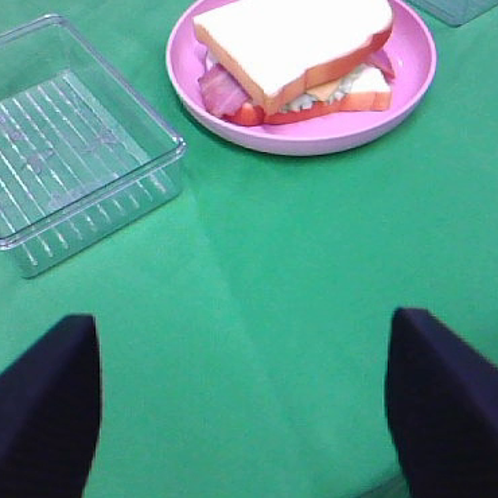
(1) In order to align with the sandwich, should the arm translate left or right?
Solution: right
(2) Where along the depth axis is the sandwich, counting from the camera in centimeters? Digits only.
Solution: 48.3
